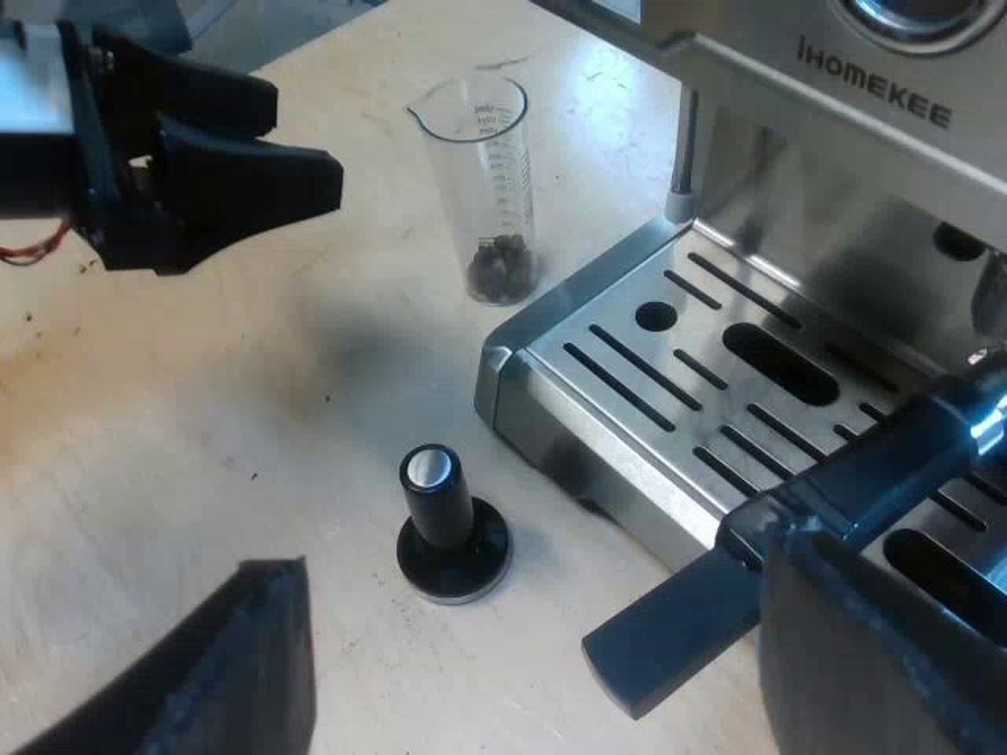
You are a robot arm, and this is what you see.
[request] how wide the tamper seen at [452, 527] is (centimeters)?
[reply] 4.5
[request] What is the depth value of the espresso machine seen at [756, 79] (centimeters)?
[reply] 23.2
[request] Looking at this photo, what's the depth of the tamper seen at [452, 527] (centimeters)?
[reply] 39.9
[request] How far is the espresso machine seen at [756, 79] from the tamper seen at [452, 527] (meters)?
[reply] 0.228
